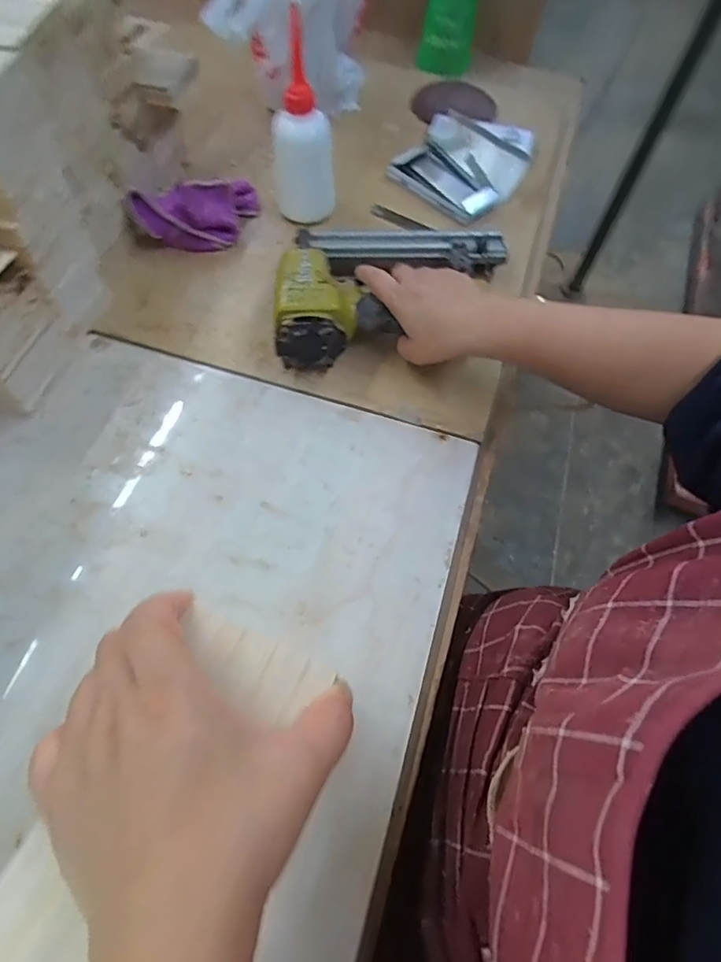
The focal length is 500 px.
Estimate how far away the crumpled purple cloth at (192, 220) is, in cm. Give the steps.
Opposite edges: (126, 213), (260, 208)
Physical size ≈ 14.2 cm
Size in pixels = √((260 - 126)² + (213 - 208)²) = 134 px
Depth = focal length · physical size / size in pixels = 500 · 14.2 / 134 = 53.0 cm
